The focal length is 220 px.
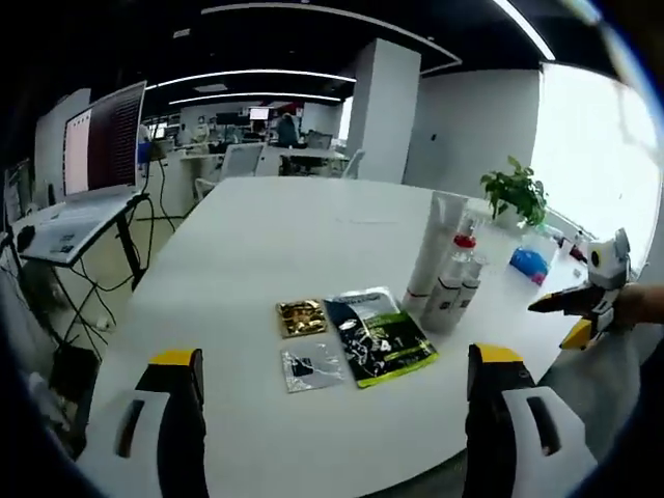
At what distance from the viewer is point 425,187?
130.48 inches

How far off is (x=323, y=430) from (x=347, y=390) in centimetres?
5.4

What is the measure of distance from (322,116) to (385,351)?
6252 millimetres

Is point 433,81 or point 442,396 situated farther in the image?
point 433,81

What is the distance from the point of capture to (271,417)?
16.2 cm

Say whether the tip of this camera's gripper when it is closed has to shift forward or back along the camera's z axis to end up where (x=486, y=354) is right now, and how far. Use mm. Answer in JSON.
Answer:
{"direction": "back", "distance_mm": 46}

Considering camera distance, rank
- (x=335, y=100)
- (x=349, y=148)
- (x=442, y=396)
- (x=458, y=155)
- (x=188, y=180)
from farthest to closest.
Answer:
(x=335, y=100) → (x=349, y=148) → (x=458, y=155) → (x=188, y=180) → (x=442, y=396)

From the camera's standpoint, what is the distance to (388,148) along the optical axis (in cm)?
281.0

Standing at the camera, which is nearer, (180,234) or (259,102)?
(180,234)

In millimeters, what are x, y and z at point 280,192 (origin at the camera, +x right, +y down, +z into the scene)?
(-214, -216, 809)

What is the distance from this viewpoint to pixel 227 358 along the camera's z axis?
0.213 m

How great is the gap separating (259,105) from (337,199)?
559.8 cm

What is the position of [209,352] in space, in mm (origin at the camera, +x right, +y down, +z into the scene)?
(-156, 127, 214)

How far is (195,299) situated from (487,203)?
1705mm

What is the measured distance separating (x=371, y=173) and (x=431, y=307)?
2.949 m

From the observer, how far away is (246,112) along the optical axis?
432.5 cm

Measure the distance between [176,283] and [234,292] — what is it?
0.387 feet

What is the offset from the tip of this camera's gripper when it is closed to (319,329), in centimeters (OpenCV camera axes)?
(-2.0, 5.6, 15.1)

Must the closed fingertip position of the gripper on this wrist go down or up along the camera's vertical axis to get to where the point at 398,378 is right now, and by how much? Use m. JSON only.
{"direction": "down", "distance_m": 0.102}

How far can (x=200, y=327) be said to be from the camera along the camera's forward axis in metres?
0.243

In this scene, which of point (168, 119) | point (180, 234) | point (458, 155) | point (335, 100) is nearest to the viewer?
point (180, 234)

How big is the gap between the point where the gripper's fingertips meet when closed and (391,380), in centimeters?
15.2

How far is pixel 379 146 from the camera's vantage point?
9.094 feet

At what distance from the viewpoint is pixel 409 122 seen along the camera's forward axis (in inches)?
104.40

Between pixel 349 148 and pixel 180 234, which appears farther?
pixel 349 148

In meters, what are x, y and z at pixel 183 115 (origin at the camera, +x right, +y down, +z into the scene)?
(-3.936, -3.414, 3.822)

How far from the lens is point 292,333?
0.264 m
